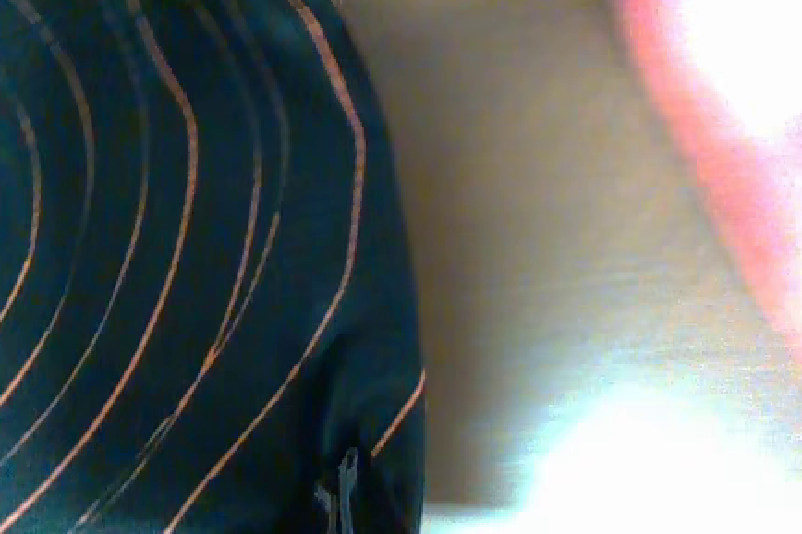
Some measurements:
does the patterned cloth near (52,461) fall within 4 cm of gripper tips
nope

